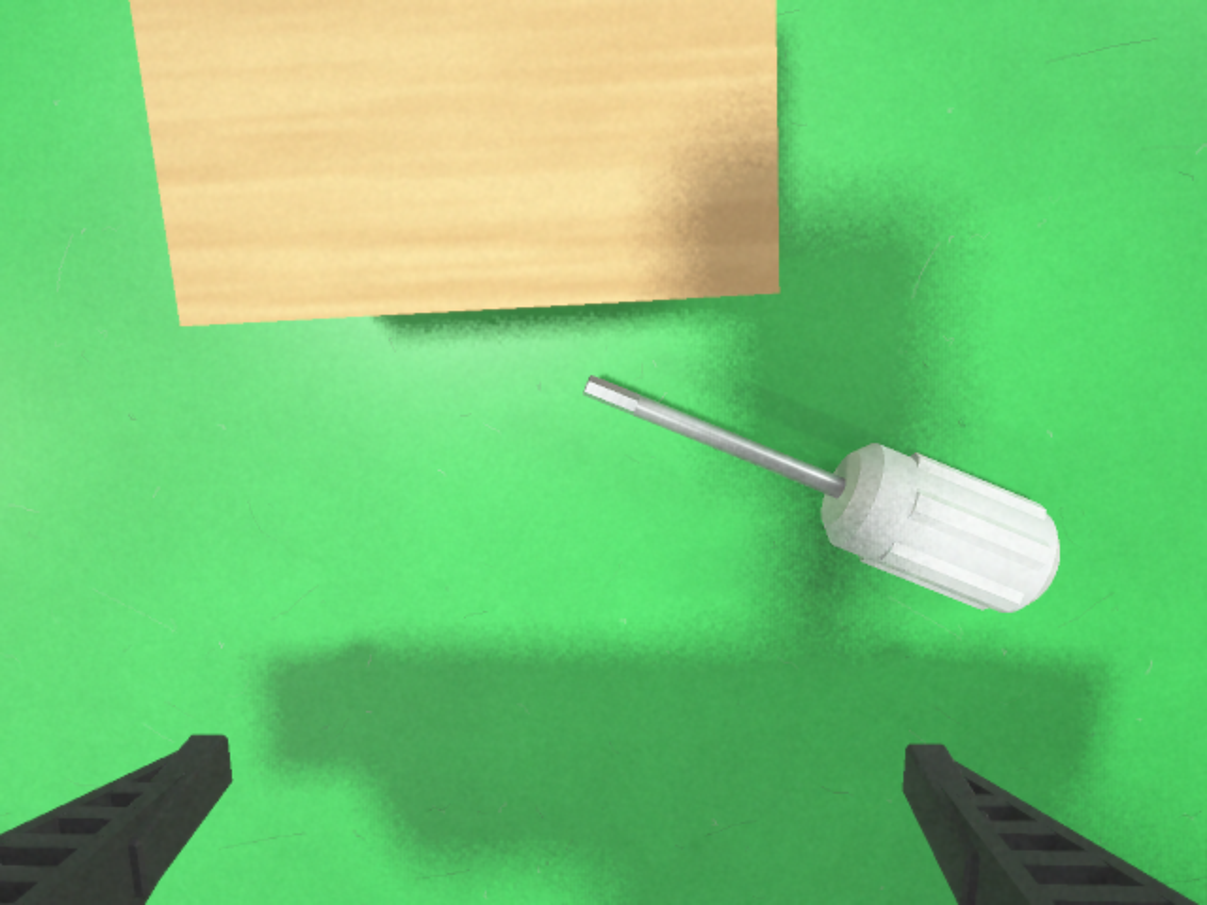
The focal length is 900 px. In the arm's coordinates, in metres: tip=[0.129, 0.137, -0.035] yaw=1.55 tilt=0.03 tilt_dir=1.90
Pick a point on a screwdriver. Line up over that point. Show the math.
Screwdriver: at (900, 511)
Going straight down, the gripper lands at: (576, 611)
Error right in the picture ≈ 0.059 m
Error up in the picture ≈ 0.028 m
Picture right, in the arm's axes = (cos(yaw), sin(yaw)) = (cos(1.55), sin(1.55)) = (0.021, 1.000)
Picture up, in the arm's axes = (-sin(yaw), cos(yaw)) = (-1.000, 0.021)
Move = error right × picture right + error up × picture up = 0.059 × (0.021, 1.000) + 0.028 × (-1.000, 0.021) = (-0.027, 0.060) m
New position = tip + move = (0.129, 0.137) + (-0.027, 0.060) = (0.102, 0.197) m
Length of the move = √((-0.027)² + 0.060²) = 0.066 m
Already lined up (within 0.02 m)? 0.066 ≥ 0.02, so no
